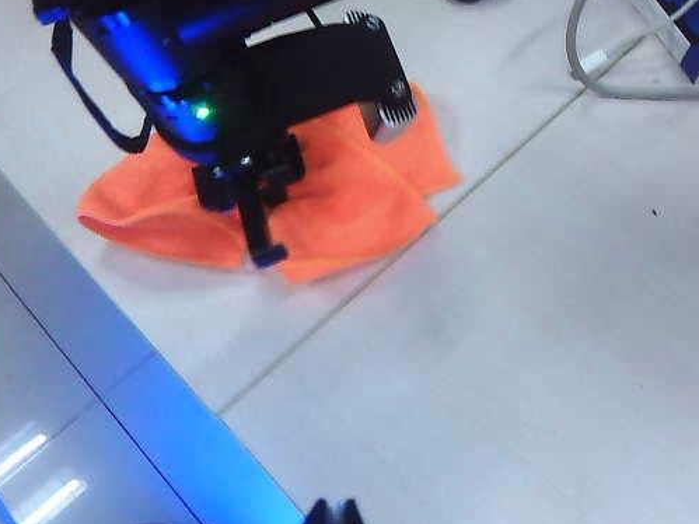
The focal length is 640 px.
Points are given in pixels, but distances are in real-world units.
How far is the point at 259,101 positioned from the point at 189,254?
5.73 inches

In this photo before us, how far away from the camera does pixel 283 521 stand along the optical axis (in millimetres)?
1044

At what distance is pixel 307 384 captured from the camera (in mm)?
379

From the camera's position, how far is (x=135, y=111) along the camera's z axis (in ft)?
1.57

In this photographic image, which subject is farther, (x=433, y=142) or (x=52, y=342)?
(x=52, y=342)

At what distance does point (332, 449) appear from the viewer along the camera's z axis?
1.185 feet

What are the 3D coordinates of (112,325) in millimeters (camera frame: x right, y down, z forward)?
(-446, 120, 1244)

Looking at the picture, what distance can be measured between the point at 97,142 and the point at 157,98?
22.5 cm

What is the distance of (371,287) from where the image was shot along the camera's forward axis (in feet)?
1.32

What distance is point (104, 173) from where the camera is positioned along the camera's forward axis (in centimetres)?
45.7

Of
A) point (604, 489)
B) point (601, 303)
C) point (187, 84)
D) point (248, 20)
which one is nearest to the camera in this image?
point (248, 20)

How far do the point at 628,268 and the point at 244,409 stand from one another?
253mm

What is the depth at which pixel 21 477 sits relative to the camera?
1134 millimetres

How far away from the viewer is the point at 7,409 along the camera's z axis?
1.19 m

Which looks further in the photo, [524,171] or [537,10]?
[537,10]

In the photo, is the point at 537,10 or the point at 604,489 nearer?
the point at 604,489

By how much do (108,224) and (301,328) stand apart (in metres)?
0.13

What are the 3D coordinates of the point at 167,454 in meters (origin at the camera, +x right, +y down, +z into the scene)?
(-0.309, 0.329, 1.118)

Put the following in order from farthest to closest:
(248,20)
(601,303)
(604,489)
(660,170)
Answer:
(660,170)
(601,303)
(604,489)
(248,20)

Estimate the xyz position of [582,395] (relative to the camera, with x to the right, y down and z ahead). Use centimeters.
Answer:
(13.5, 7.8, 36.4)

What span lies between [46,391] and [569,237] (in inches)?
42.40

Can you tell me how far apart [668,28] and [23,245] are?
127.3cm

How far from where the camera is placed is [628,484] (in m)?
0.34
